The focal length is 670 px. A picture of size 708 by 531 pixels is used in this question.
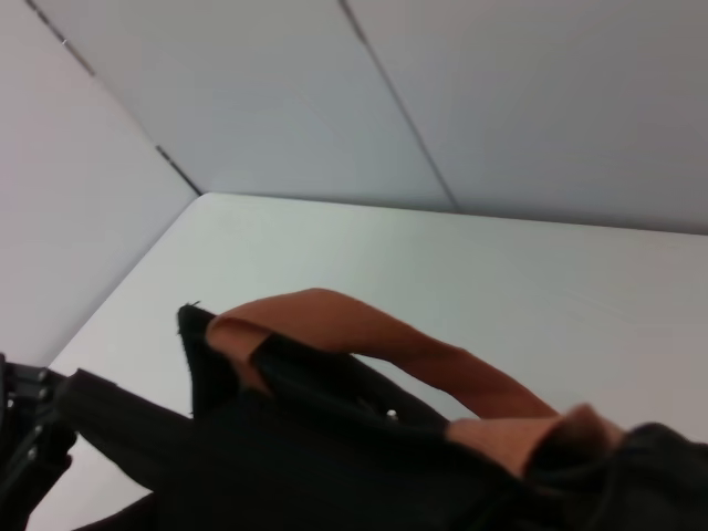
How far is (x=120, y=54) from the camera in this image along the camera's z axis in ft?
2.253

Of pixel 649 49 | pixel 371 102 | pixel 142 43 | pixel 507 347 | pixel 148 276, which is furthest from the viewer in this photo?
pixel 148 276

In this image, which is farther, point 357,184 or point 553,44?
point 357,184

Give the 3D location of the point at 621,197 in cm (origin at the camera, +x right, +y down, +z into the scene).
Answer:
(18.4, -4.9, 47.8)

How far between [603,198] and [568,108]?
84 millimetres

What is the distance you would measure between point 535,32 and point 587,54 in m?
0.033

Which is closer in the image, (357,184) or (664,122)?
(664,122)

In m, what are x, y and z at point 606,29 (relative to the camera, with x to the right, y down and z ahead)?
(0.137, -0.133, 0.378)

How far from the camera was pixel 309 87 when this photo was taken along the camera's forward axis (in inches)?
22.21

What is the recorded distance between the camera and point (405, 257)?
1.858 ft

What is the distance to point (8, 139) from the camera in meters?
0.695

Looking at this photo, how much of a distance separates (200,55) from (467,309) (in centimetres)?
33.8

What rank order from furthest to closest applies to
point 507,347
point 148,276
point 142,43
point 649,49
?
point 148,276, point 142,43, point 507,347, point 649,49

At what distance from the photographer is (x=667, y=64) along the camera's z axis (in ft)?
1.235

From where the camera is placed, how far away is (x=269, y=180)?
2.418ft

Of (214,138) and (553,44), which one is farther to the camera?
(214,138)

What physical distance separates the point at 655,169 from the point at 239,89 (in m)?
0.369

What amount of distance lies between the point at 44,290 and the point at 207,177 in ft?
0.724

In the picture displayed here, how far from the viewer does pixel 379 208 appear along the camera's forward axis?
638 mm

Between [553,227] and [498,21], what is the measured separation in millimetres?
166

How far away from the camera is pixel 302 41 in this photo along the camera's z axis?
1.709 ft

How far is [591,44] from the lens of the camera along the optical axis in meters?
0.391

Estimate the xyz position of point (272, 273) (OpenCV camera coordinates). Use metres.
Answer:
(-0.086, 0.006, 0.647)
